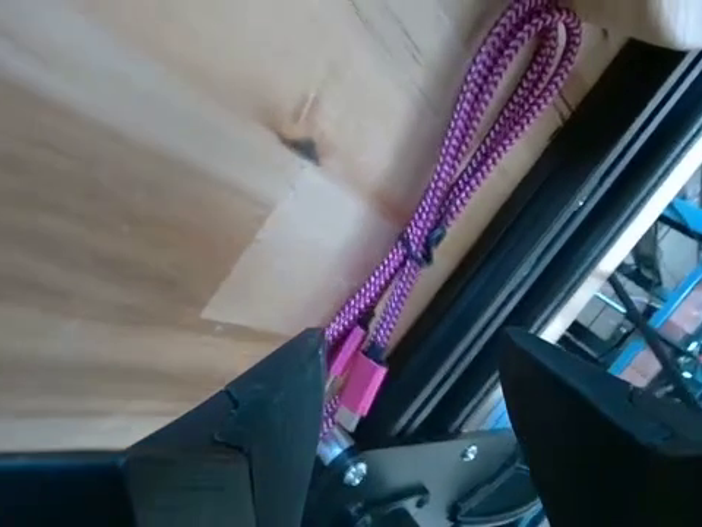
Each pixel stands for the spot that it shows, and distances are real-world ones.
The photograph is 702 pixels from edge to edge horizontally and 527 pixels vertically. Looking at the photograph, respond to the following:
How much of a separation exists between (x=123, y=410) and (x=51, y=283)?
0.150ft

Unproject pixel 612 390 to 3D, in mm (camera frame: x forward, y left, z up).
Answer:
(72, -41, -20)

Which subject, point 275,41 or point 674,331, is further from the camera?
point 674,331

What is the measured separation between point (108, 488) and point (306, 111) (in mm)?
88

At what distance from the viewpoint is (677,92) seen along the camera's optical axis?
16.4cm

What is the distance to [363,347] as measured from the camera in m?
0.15

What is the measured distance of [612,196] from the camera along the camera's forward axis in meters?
0.20

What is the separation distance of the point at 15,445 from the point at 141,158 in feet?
0.24

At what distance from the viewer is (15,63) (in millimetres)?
72

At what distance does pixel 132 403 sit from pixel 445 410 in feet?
0.43

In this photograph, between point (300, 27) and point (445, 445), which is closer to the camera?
point (300, 27)

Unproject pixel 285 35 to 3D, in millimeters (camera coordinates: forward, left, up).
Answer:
(94, 13, 45)

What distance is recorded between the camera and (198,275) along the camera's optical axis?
0.12 m

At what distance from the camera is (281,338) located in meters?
0.15

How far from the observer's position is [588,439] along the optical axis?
0.07 meters

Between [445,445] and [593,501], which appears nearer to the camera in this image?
[593,501]

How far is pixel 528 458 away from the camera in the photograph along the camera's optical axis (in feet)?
0.29
